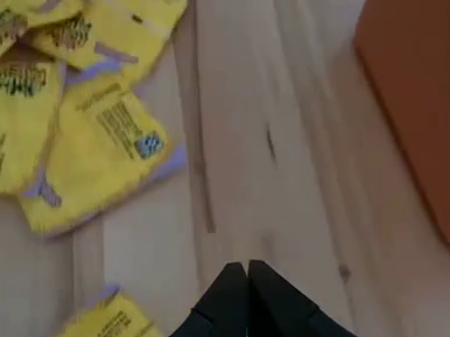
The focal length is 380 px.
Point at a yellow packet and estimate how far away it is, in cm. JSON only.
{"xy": [111, 147], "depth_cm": 18.4}
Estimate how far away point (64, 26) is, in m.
0.210
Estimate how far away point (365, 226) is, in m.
0.197
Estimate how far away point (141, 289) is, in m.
0.171
